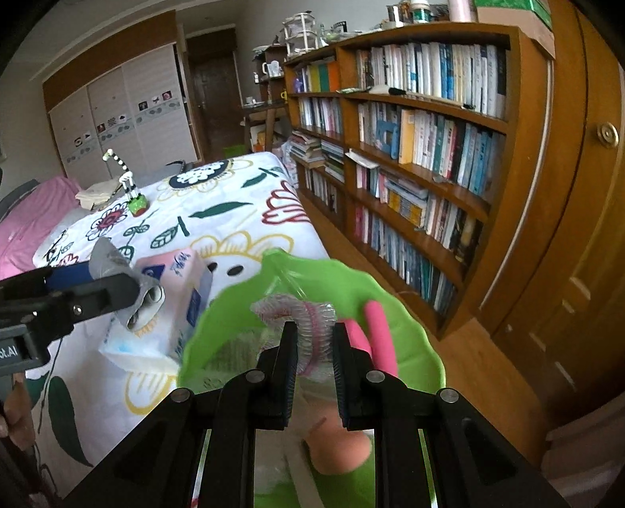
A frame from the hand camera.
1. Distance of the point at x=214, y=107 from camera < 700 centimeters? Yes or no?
Yes.
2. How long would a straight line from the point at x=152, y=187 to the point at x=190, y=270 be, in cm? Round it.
46 centimeters.
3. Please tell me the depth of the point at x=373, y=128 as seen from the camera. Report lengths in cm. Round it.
96 centimeters.
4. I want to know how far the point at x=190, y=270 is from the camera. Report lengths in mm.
215 millimeters.
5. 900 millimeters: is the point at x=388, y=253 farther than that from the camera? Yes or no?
Yes.
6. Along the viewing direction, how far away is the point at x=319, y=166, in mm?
1513 millimeters.
